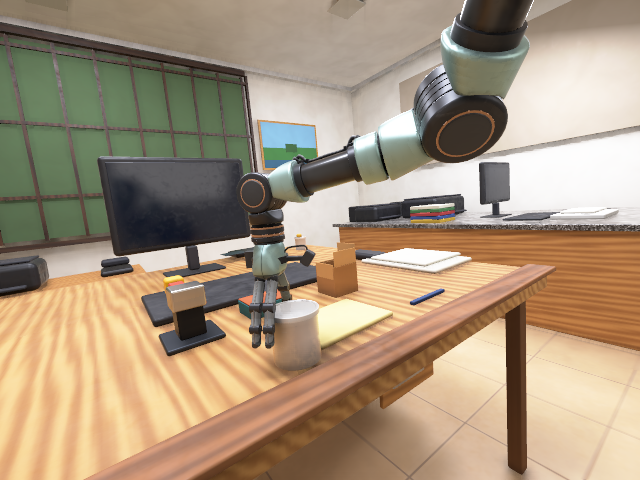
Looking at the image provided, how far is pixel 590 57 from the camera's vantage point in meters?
2.713

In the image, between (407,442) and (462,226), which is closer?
(407,442)

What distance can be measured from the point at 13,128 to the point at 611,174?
5.617m

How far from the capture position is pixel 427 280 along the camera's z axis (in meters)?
0.945

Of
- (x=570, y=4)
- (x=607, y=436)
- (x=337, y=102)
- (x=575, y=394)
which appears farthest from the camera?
(x=337, y=102)

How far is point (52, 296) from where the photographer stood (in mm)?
1207

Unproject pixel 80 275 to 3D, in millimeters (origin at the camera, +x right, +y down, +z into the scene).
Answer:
(-1836, 272, 2260)

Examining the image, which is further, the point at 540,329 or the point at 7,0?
the point at 7,0

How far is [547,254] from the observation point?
2.034 metres

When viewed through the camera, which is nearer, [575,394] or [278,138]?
[575,394]

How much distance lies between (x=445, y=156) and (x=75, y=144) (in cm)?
386.6

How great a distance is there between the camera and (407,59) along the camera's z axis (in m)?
4.211

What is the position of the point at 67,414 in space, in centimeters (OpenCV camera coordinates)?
(-37.5, 25.9, 43.7)

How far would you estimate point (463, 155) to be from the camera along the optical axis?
377 mm

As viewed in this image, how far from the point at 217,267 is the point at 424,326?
3.644 ft

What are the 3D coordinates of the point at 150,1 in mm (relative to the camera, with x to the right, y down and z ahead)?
(-1546, -2175, 2688)

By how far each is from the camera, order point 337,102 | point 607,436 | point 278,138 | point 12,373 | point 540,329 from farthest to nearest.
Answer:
point 337,102 → point 278,138 → point 540,329 → point 607,436 → point 12,373

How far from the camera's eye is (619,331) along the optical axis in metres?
1.795

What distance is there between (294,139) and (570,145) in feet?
11.083

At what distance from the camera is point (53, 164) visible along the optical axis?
293.9 centimetres

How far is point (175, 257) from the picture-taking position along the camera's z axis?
370.4 cm

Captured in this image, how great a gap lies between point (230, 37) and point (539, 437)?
167.13 inches

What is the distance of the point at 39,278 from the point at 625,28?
4875mm
